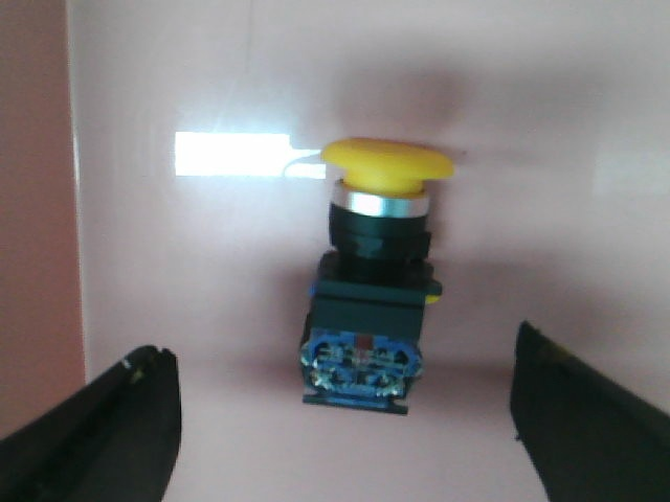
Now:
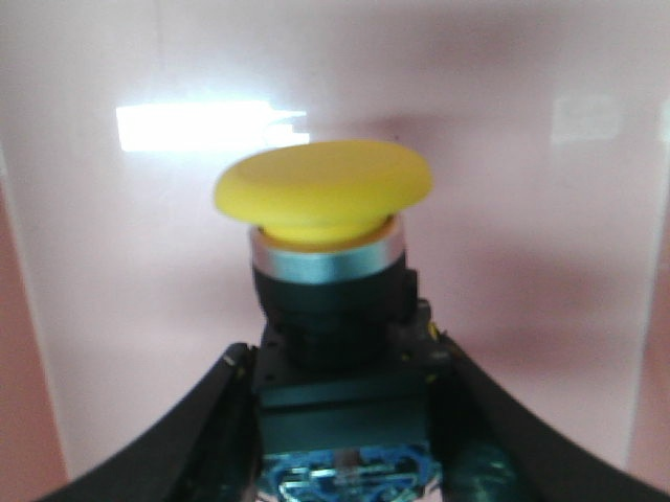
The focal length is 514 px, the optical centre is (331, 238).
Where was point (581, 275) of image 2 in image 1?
[637, 300]
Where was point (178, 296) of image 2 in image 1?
[238, 291]
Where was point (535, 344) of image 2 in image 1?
hidden
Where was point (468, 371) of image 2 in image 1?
on the gripper
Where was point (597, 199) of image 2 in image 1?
[656, 224]
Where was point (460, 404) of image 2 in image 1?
on the gripper
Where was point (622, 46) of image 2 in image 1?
out of view
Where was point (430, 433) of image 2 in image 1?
on the gripper
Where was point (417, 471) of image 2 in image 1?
on the gripper
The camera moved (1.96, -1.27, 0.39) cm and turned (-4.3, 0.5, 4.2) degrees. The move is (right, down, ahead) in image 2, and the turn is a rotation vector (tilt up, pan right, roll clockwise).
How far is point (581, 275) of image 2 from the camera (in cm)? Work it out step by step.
In image 1: (637, 300)
Lens distortion: small
Without the rotation = (637, 300) rotated by (4.3, -0.5, -4.2) degrees = (632, 239)
Shift in x = 632 − 581 = 51 px
Pixels from centre = 632 − 331 = 301 px
Depth = (focal length × move right − pixels from centre × move ahead) ÷ shift = (514 × 1.96 − 301 × 0.39) ÷ 51 = (1007.44 − 117.39) ÷ 51 = 890.05 ÷ 51 = 17.5 cm
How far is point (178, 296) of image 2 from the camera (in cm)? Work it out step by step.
In image 1: (238, 291)
Lens distortion: small
Without the rotation = (238, 291) rotated by (4.3, -0.5, -4.2) degrees = (237, 259)
Shift in x = 237 − 178 = 59 px
Pixels from centre = 237 − 331 = -94 px
Depth = (focal length × move right − pixels from centre × move ahead) ÷ shift = (514 × 1.96 − (-94) × 0.39) ÷ 59 = (1007.44 − (-36.66)) ÷ 59 = 1044.1 ÷ 59 = 17.7 cm
